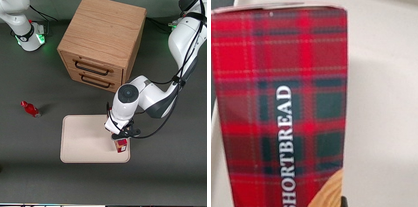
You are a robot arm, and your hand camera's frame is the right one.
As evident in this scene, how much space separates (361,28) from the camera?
0.275 meters

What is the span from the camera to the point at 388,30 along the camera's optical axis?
0.276 metres

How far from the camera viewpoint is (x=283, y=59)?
0.310ft

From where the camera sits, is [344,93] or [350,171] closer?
[344,93]

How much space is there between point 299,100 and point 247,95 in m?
0.015

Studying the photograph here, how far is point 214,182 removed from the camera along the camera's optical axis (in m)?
0.269

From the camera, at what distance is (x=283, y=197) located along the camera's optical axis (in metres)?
0.104

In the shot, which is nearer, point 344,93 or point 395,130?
point 344,93

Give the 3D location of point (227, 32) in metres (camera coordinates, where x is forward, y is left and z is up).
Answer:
(0.092, 0.024, 0.019)

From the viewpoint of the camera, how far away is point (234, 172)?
0.362 ft

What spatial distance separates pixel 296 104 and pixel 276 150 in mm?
15

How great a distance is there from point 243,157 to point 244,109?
1.7 cm

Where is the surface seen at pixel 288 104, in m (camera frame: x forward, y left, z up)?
(0.096, 0.007, 0.000)

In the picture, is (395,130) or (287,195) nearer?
(287,195)

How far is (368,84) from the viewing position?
27.6cm

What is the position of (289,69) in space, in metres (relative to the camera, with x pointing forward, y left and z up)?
(0.095, 0.007, 0.010)

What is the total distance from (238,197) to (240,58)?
48mm

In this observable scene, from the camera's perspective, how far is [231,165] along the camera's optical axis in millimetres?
110

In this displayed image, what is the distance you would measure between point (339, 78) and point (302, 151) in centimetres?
2.5

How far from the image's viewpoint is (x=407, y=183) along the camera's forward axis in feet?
0.926

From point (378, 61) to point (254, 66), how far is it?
19.6 centimetres
